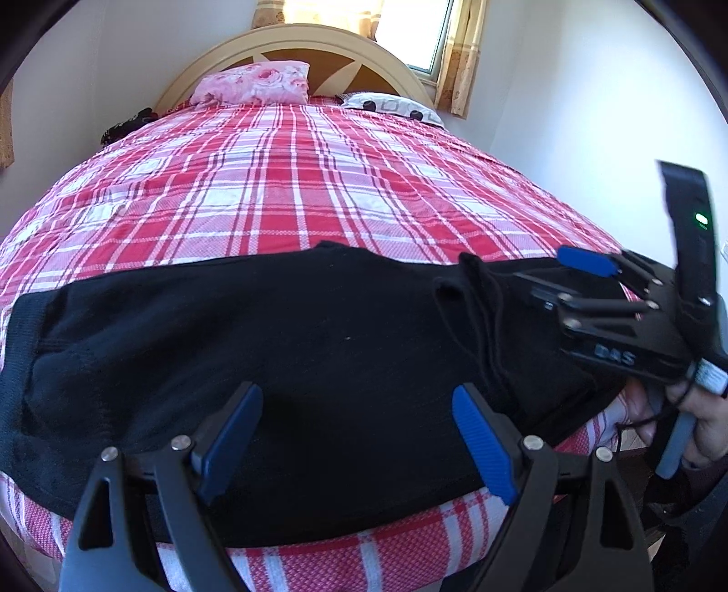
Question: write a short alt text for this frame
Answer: Two grippers near a dark garment spread on a plaid bedspread, with pillows at the far end of the bed.

Question: Which is further off, the spotted white pillow @ (391, 104) or the bed @ (291, 182)?
Answer: the spotted white pillow

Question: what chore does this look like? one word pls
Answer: Folding

Question: What's nearer the camera in this picture, the pink pillow @ (255, 84) or the spot @ (473, 314)?
Answer: the spot @ (473, 314)

Question: Between the spot at pixel (482, 189) and the spot at pixel (243, 461), which is at greater depth?
Answer: the spot at pixel (482, 189)

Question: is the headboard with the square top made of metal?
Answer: No, the headboard has a curved, arched top and looks like wood.

Question: Please compare the spot at pixel (579, 213) and the spot at pixel (388, 282) and say which is nearer to the camera.
Answer: the spot at pixel (388, 282)

